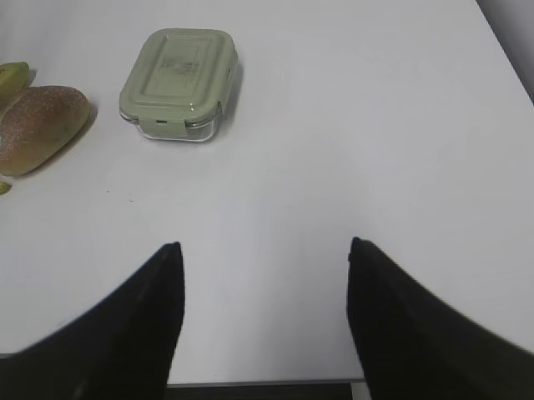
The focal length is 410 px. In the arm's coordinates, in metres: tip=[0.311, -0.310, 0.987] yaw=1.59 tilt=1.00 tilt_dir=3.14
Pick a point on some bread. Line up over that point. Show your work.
Bread: at (37, 124)
Spot straight below the gripper: (249, 382)
Error right in the image ≈ -0.207 m
Error up in the image ≈ 0.226 m
Image right, in the arm's axes = (cos(yaw), sin(yaw)) = (cos(1.59), sin(1.59)) = (-0.019, 1.000)
Image up, in the arm's axes = (-sin(yaw), cos(yaw)) = (-1.000, -0.019)
Move = error right * image right + error up * image up = -0.207 * (-0.019, 1.000) + 0.226 * (-1.000, -0.019) = (-0.222, -0.211) m
Goal = tip + move = (0.311, -0.310) + (-0.222, -0.211) = (0.089, -0.521) m
Length of the move = sqrt((-0.222)^2 + (-0.211)^2) = 0.306 m
Lined up before moving (within 0.02 m)? 0.306 >= 0.02, so no
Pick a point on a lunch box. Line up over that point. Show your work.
Lunch box: at (178, 84)
Spot straight below the gripper: (249, 382)
Error right in the image ≈ -0.075 m
Error up in the image ≈ 0.268 m
Image right, in the arm's axes = (cos(yaw), sin(yaw)) = (cos(1.59), sin(1.59)) = (-0.019, 1.000)
Image up, in the arm's axes = (-sin(yaw), cos(yaw)) = (-1.000, -0.019)
Move = error right * image right + error up * image up = -0.075 * (-0.019, 1.000) + 0.268 * (-1.000, -0.019) = (-0.267, -0.080) m
Goal = tip + move = (0.311, -0.310) + (-0.267, -0.080) = (0.044, -0.390) m
Length of the move = sqrt((-0.267)^2 + (-0.080)^2) = 0.279 m
Lined up before moving (within 0.02 m)? 0.279 >= 0.02, so no
